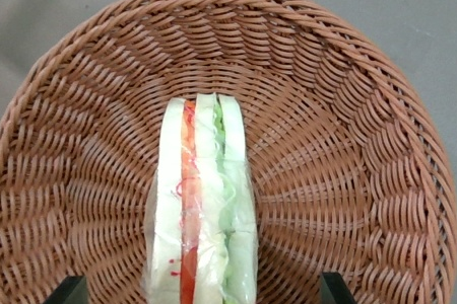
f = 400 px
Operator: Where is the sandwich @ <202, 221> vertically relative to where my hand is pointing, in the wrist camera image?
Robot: 7 millimetres up.
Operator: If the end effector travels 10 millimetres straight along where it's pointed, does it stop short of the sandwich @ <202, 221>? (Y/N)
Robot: Y.
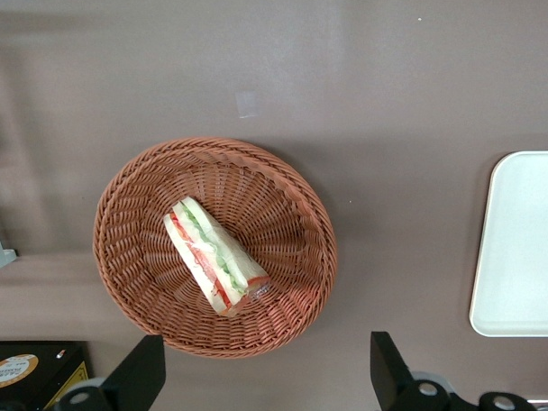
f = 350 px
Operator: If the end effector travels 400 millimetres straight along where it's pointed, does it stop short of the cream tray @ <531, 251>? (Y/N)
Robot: N.
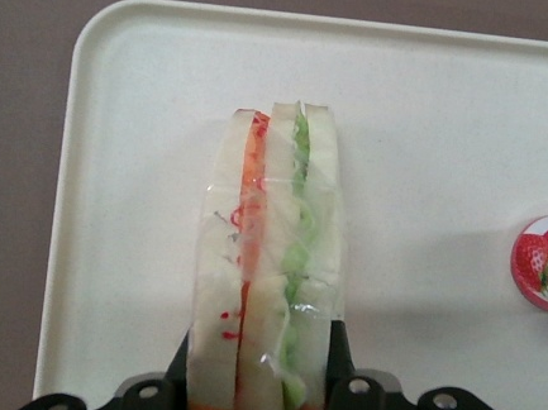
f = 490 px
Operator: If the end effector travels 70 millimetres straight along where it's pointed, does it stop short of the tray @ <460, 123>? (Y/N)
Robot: Y.
